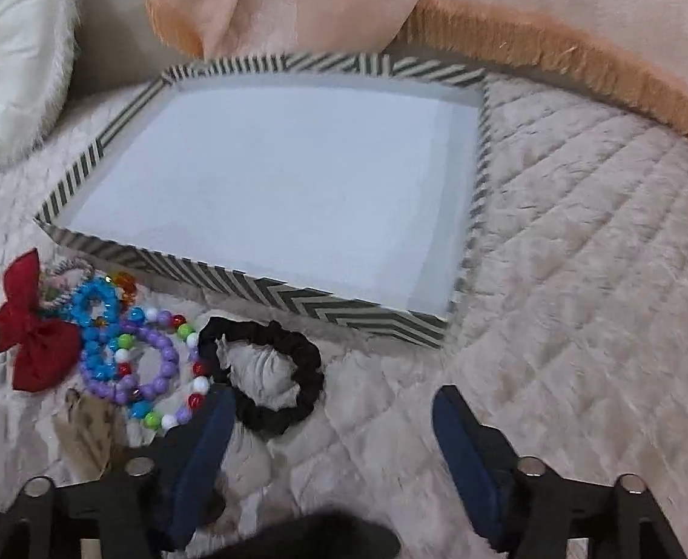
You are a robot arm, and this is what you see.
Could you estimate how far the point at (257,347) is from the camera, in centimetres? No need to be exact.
approximately 19 cm

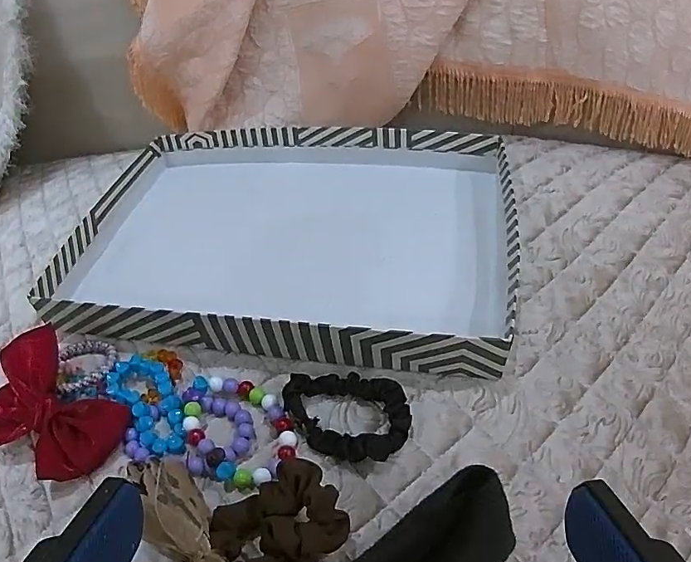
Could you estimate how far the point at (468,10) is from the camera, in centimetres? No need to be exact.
approximately 41 cm

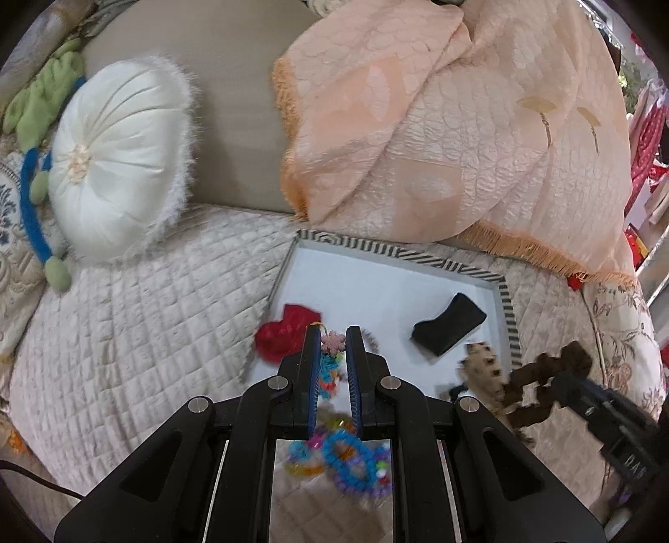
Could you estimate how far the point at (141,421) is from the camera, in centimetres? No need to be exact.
approximately 21 cm

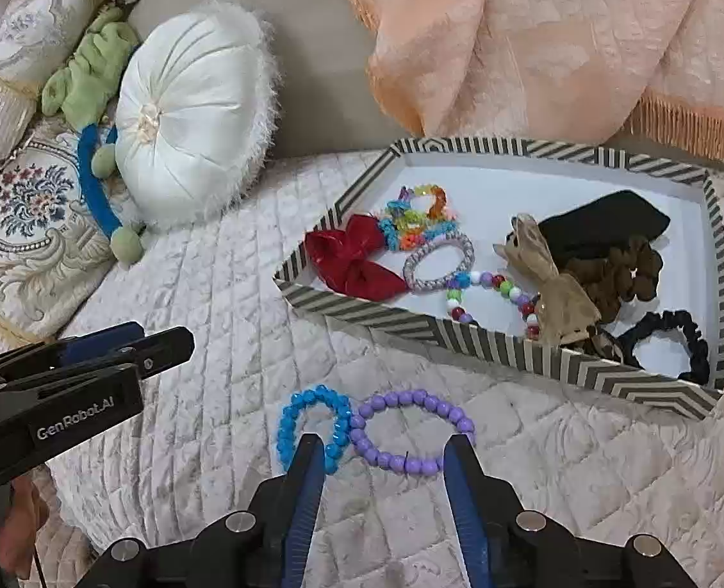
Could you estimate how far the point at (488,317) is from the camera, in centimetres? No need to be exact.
approximately 26 cm

